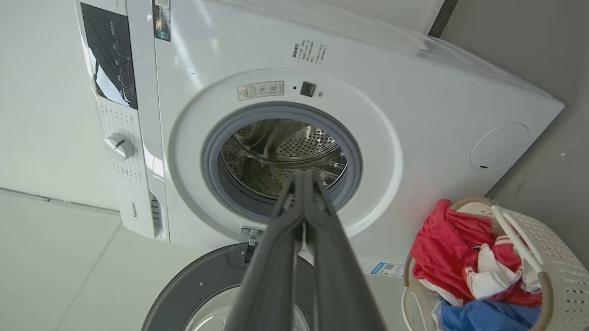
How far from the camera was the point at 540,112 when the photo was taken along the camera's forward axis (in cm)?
43.7

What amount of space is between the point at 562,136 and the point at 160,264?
1.53 meters

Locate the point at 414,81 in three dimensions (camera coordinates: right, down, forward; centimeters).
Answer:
(19.3, -13.7, 40.5)

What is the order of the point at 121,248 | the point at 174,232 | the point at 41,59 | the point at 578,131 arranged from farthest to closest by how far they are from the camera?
the point at 121,248 > the point at 41,59 > the point at 174,232 > the point at 578,131

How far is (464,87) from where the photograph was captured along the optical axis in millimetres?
409

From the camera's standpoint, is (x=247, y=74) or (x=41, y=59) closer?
(x=247, y=74)

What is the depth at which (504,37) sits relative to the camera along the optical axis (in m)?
0.62

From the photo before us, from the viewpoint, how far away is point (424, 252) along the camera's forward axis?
1.813 feet

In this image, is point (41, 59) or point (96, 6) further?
point (41, 59)

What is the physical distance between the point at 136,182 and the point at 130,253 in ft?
3.10

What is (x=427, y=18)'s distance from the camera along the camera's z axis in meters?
0.88

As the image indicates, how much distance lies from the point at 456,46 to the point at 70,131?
1638mm

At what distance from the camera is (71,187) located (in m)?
1.42

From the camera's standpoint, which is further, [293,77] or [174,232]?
[174,232]

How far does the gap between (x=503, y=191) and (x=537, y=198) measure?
0.231 ft

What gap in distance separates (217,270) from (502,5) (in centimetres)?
100.4

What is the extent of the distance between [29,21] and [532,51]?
156.0 cm

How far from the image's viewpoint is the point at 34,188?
144.0cm

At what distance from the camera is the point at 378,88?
0.41 meters

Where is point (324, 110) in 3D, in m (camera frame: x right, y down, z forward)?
(0.054, -0.102, 0.464)

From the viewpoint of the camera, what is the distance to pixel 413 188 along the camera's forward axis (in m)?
0.55

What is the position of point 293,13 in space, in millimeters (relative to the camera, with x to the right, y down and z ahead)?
(-1, -244, 405)

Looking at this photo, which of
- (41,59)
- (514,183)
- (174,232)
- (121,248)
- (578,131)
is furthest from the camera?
(121,248)
